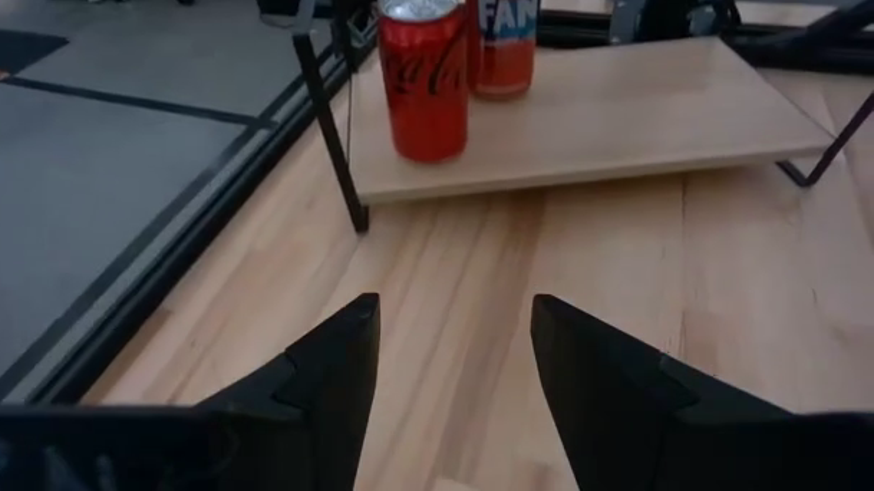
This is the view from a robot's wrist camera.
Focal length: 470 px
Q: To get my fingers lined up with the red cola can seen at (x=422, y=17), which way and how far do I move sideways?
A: left: 0.3 in
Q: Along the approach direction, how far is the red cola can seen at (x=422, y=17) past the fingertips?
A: 9.6 in
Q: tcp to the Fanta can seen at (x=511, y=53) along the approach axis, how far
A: 13.7 in
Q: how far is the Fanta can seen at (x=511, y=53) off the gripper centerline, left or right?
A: right: 2.8 in
